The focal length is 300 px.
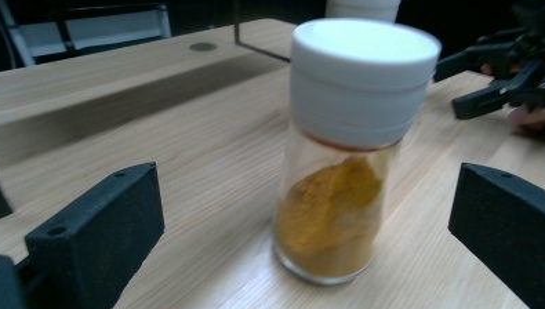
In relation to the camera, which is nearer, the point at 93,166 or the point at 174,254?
the point at 174,254

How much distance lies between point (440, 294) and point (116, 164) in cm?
24.0

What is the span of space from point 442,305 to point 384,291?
3.0cm

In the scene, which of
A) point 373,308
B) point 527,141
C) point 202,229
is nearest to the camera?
point 373,308

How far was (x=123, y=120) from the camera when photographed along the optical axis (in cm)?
29.6

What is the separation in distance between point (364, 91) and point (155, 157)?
0.631 ft

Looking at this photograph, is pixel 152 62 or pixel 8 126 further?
pixel 152 62

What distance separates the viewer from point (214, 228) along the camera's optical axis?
0.628 feet

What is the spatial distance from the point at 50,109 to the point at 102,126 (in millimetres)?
74

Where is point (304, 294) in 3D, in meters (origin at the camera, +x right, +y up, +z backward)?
(0.017, -0.076, -0.161)

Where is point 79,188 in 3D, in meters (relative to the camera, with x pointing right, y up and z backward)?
(-0.140, -0.025, -0.216)

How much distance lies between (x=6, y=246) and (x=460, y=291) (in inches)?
10.31

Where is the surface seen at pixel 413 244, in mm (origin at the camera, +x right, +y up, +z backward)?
(90, -58, -189)

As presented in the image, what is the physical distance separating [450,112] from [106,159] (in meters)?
0.353

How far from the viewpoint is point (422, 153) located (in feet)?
0.879

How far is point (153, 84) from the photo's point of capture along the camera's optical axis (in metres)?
0.366

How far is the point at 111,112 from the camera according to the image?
30.9 cm

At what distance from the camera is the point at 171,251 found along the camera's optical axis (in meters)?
0.176

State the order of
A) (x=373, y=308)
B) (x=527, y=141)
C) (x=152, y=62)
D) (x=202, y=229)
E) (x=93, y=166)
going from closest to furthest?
(x=373, y=308) < (x=202, y=229) < (x=93, y=166) < (x=527, y=141) < (x=152, y=62)

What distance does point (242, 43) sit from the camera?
501mm

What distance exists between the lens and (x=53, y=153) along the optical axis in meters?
0.248

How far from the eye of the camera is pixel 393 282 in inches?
6.61
